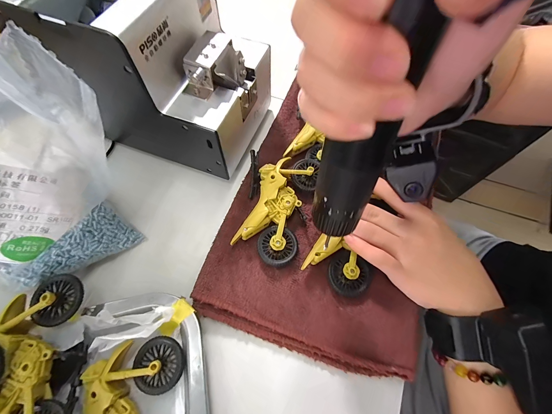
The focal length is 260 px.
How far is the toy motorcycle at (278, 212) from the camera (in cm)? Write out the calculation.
Edge pixels: (311, 167), (272, 266)
Physical span ≈ 10.5 cm
Span in pixels = √((311 - 272)² + (266 - 167)²) = 106 px
Depth = focal length · physical span / span in pixels = 260 · 10.5 / 106 = 25.8 cm
